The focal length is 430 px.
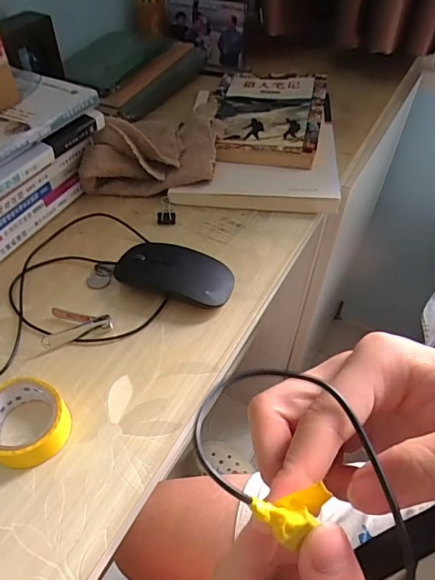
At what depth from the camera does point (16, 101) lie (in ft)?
1.448

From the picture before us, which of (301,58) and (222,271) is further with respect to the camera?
(301,58)

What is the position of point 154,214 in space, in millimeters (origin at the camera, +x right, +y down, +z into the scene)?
(-70, -79, 486)

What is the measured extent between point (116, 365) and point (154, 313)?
0.060 metres

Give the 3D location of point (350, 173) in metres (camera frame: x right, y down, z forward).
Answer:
(0.164, -0.140, 0.574)

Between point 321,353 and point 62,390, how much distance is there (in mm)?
1030

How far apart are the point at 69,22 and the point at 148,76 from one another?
0.587 m

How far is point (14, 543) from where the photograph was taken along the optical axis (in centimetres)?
24.4

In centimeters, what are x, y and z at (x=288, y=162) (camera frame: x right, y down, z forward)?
(8.0, -14.1, 52.5)

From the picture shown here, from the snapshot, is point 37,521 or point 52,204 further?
point 52,204

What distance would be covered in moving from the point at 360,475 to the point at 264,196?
0.369 meters

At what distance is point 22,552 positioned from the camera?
240mm

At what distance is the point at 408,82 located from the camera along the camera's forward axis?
0.738 metres

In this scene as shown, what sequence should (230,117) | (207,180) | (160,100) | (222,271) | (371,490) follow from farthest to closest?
1. (160,100)
2. (230,117)
3. (207,180)
4. (222,271)
5. (371,490)

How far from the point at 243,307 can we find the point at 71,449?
0.623ft

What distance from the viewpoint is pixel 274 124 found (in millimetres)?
573

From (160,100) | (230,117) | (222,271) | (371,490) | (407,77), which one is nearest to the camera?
(371,490)

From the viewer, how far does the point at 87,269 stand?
42.6 centimetres

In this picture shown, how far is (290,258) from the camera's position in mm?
439

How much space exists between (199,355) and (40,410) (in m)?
0.133

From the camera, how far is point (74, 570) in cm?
23.4

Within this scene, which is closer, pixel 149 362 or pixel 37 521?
pixel 37 521

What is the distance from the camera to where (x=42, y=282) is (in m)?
0.411
